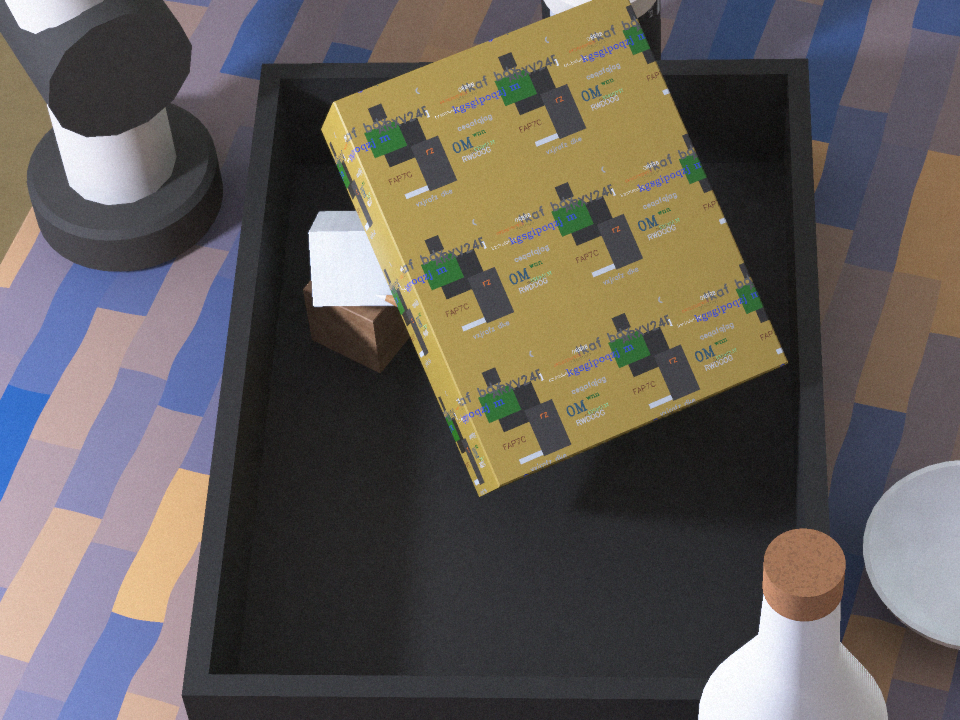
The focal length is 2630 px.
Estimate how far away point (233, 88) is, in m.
1.545
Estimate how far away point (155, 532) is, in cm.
135.7
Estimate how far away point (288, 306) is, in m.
1.439
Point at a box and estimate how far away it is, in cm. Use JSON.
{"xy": [550, 240], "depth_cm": 127.2}
